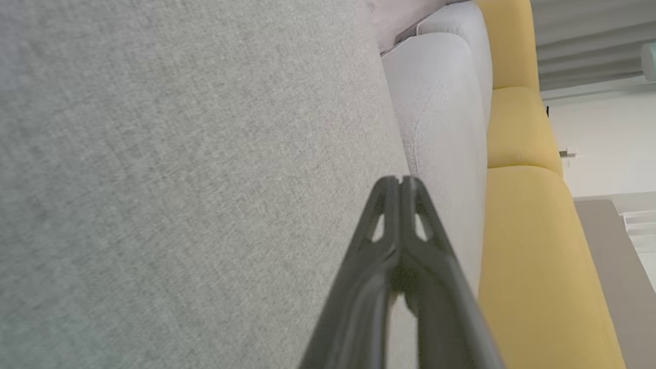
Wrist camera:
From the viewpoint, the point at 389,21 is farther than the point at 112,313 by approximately 154 cm.
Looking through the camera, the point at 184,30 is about 16 cm away.
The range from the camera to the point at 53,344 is 12 cm.
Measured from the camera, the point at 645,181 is 169 cm away.
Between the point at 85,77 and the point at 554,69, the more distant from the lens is the point at 554,69.
